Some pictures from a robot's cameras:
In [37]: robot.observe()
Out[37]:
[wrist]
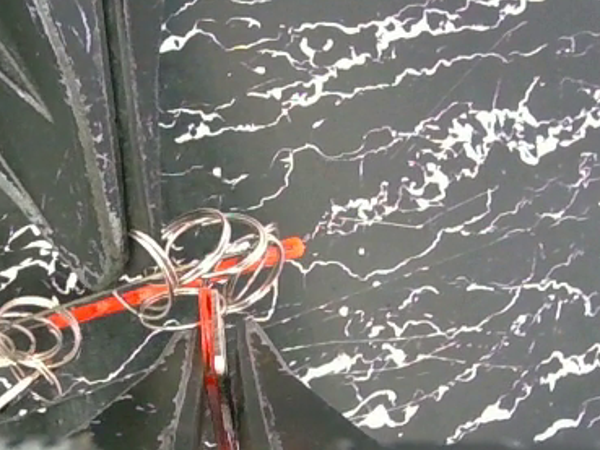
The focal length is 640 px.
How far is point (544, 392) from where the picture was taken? Roughly 0.546 m
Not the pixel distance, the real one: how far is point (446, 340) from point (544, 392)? Roughly 0.107 m
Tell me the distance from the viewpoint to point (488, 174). Roughly 0.568 m
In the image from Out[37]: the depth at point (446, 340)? Roughly 0.509 m
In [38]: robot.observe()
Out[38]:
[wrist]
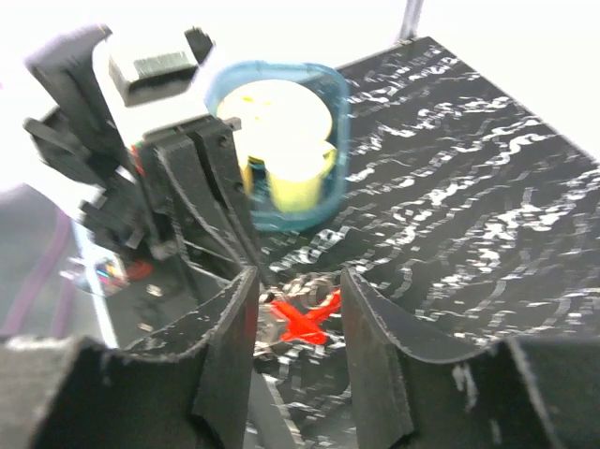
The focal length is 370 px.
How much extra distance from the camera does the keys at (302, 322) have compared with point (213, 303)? Roughly 0.140 m
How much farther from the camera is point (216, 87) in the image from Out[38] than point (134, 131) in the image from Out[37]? 0.551 m
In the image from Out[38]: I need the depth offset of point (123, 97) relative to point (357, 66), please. Roughly -0.630 m
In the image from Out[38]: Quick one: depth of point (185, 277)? Roughly 0.555 m
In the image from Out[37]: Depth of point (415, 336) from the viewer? Roughly 0.495 m
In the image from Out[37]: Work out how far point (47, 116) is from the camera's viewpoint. Roughly 0.117 m
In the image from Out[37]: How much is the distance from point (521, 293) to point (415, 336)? Roughly 0.119 m
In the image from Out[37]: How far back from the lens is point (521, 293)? Roughly 0.556 m
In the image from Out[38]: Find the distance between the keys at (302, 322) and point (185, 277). Roughly 0.359 m
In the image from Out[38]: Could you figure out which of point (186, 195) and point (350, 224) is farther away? Point (350, 224)
